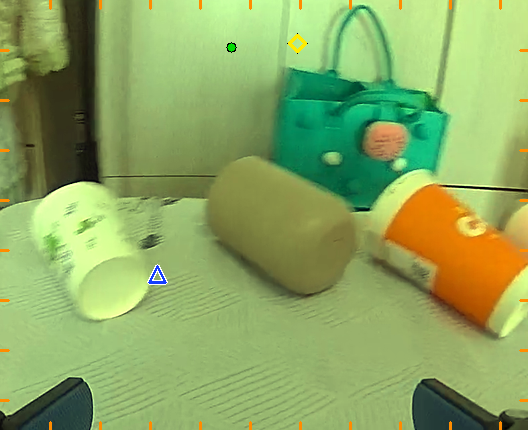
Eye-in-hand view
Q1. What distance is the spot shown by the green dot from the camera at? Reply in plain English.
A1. Around 92.9 centimetres.

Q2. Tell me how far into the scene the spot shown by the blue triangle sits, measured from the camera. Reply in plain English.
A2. The spot shown by the blue triangle sits about 37.3 centimetres away.

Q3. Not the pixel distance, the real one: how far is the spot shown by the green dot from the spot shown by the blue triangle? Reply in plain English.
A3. Approximately 66.6 centimetres.

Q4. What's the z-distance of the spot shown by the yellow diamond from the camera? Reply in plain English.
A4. About 94.3 centimetres from the camera.

